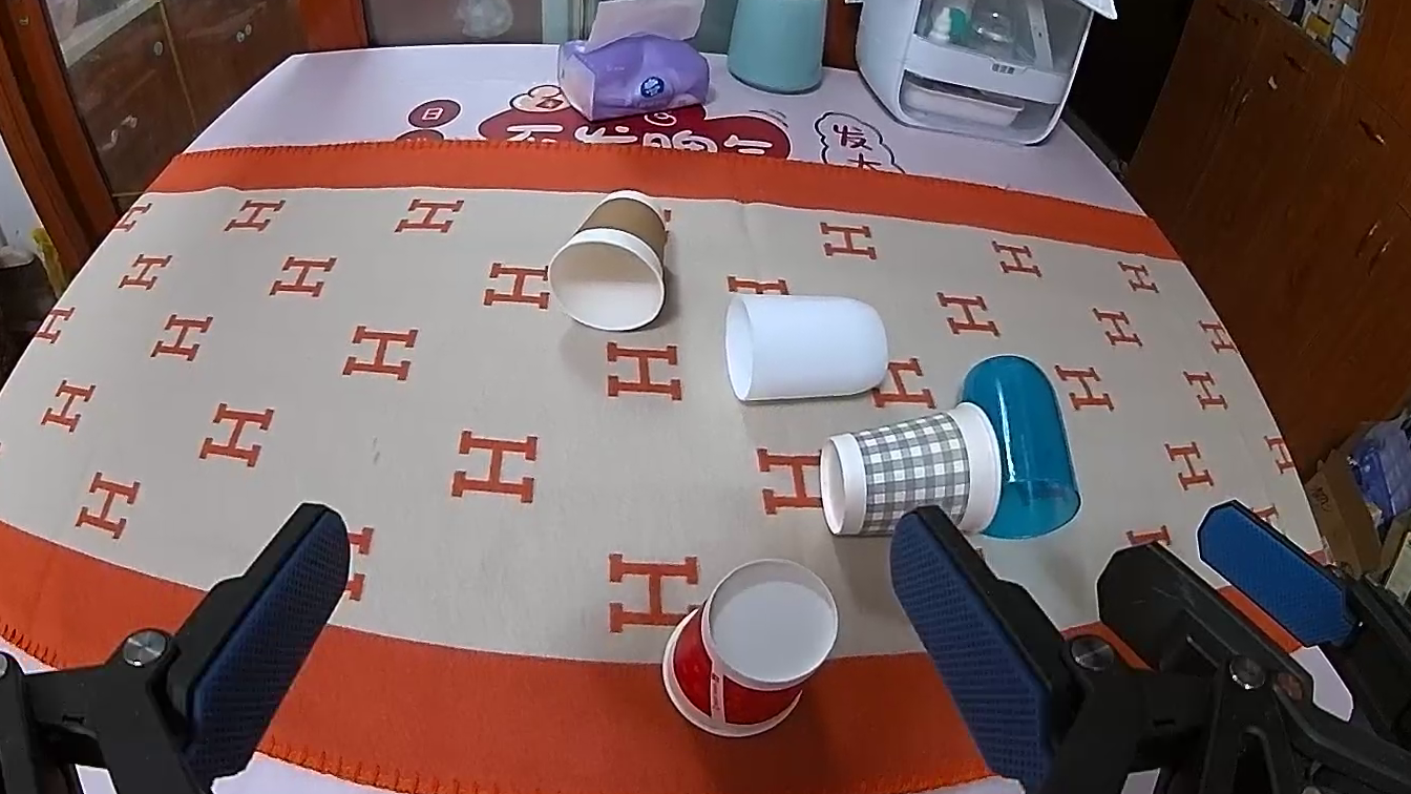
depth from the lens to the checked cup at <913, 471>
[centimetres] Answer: 29.4 cm.
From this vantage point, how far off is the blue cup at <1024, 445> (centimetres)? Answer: 30.1 cm.
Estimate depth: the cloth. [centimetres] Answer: 40.9 cm.
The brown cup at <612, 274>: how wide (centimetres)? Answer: 7.2 cm.
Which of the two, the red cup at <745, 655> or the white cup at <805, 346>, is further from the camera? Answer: The white cup.
